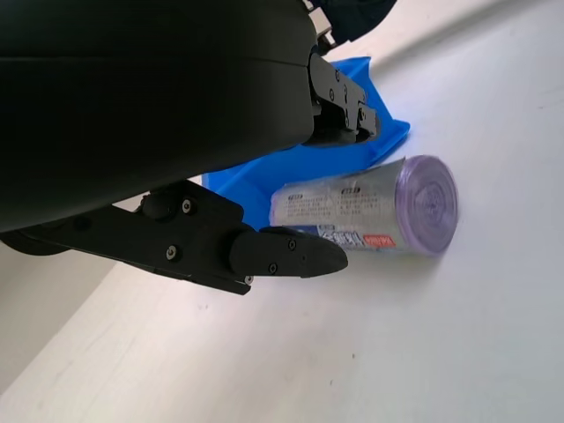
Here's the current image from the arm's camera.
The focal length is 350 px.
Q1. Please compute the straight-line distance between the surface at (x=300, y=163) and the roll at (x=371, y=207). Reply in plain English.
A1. Close to 0.097 meters.

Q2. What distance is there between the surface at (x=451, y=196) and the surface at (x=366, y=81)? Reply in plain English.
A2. Looks like 0.112 meters.

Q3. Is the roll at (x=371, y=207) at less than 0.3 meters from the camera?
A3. Yes

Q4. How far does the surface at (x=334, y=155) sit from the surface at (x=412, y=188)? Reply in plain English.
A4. They're about 0.109 meters apart.

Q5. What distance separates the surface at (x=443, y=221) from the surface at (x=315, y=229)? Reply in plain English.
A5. Roughly 0.070 meters in a straight line.

